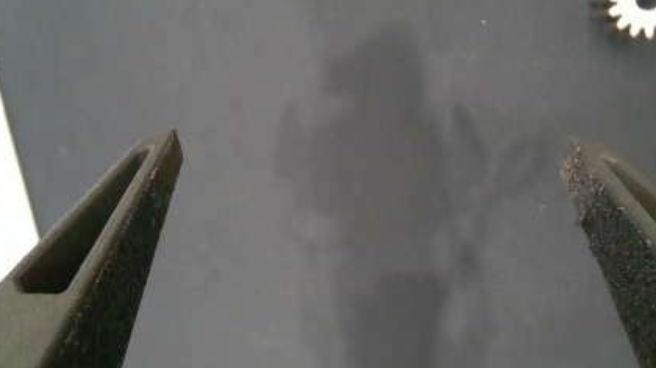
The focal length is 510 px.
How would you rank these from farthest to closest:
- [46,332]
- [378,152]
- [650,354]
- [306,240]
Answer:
1. [306,240]
2. [378,152]
3. [650,354]
4. [46,332]

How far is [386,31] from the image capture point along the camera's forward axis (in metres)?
0.302

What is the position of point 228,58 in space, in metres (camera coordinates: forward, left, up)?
(0.316, 0.062, 0.079)

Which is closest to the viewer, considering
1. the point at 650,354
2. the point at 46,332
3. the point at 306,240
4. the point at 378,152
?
the point at 46,332

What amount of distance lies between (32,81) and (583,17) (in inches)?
13.75

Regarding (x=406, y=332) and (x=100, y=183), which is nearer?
(x=100, y=183)

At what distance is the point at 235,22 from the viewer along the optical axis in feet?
1.015

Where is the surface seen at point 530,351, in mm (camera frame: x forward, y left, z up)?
(352, -139, -116)

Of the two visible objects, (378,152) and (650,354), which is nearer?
(650,354)

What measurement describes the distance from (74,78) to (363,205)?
207mm

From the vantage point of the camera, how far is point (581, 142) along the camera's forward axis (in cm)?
12.0

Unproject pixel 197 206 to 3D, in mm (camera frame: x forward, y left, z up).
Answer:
(348, 89, -15)

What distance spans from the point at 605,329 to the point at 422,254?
133 millimetres

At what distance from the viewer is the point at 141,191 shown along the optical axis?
10.0 cm

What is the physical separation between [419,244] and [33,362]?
29.0 cm

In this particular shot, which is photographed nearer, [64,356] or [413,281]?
[64,356]

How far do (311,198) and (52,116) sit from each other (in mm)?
184

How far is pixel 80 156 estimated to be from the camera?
34.5cm

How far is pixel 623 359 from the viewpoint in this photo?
34.6cm

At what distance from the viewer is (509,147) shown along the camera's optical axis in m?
0.314

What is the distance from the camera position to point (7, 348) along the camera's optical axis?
0.224 ft

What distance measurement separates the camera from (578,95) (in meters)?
0.301

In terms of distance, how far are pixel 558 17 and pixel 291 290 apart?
24.4cm
